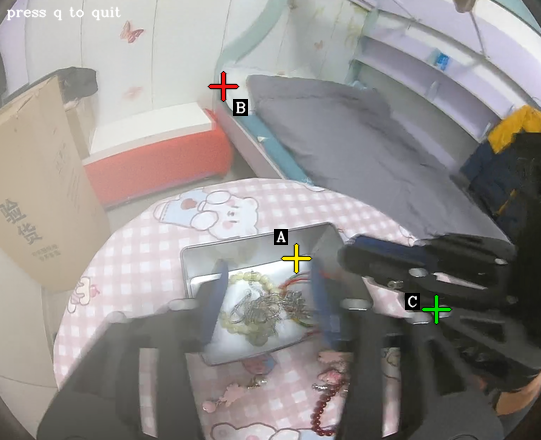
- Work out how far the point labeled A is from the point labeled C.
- I get 7.4 inches.
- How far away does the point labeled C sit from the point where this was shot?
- Approximately 2.5 inches.
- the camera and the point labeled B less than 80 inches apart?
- yes
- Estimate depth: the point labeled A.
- 9.8 inches or so.
